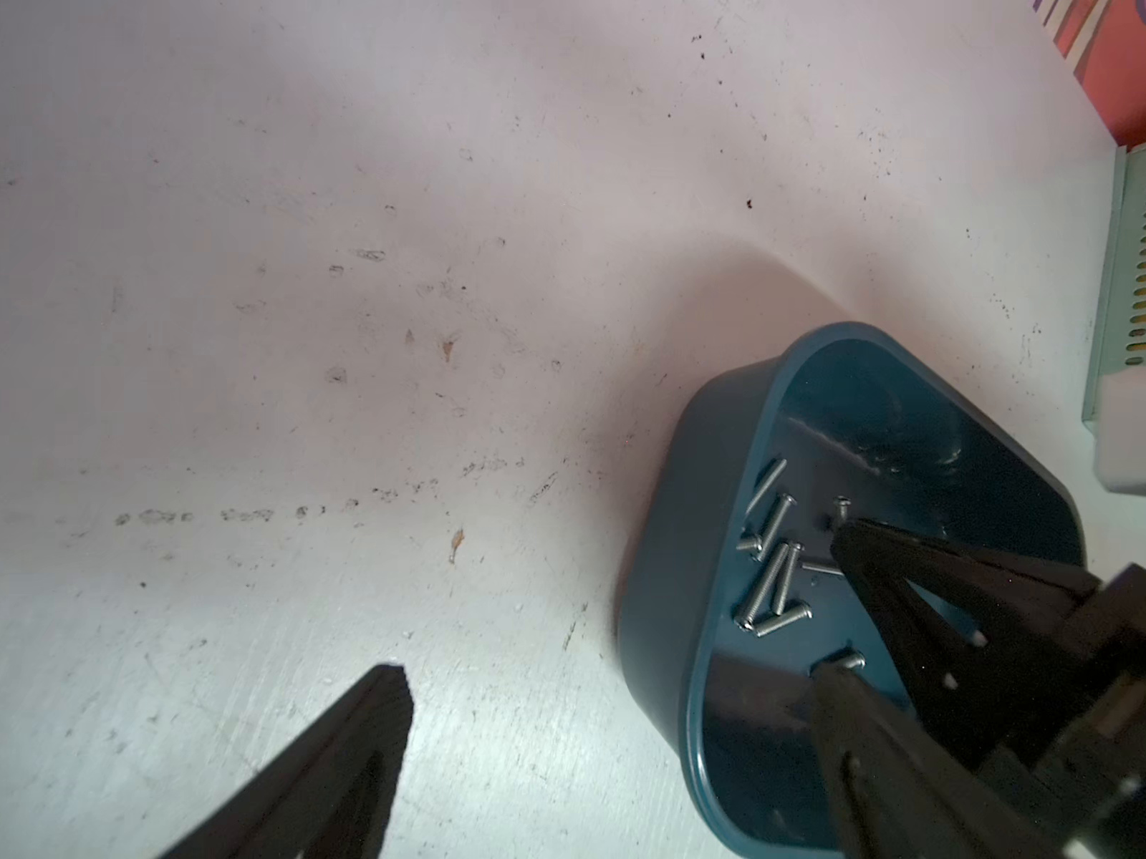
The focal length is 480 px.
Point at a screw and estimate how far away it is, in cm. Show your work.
Pixel: (760, 592)
Edge pixels: (741, 627), (782, 544)
Apparent size = √((782 - 741)² + (627 - 544)²) = 93 px
Real size ≈ 4.2 cm
Distance from the camera = focal length × real size / apparent size = 480 × 4.2 / 93 = 21.7 cm
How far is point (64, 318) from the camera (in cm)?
12.2
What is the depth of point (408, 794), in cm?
15.8
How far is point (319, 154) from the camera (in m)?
0.149
